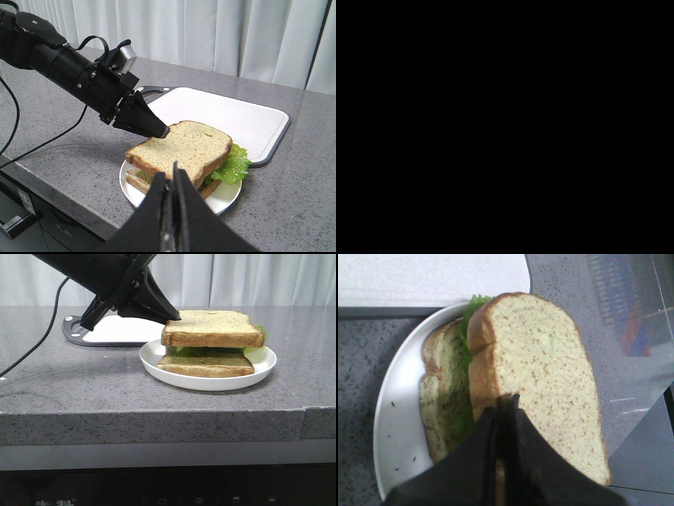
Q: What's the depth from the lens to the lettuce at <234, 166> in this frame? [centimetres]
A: 37.0 centimeters.
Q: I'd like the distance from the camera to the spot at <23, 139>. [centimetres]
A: 51.3 centimeters.
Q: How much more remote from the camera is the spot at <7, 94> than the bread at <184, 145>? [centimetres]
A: 31.9 centimeters.
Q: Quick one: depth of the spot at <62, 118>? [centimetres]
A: 58.5 centimeters.
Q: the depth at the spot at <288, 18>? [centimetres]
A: 68.0 centimeters.
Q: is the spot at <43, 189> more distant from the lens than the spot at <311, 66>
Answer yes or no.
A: No.
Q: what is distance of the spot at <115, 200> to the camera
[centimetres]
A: 37.0 centimeters.
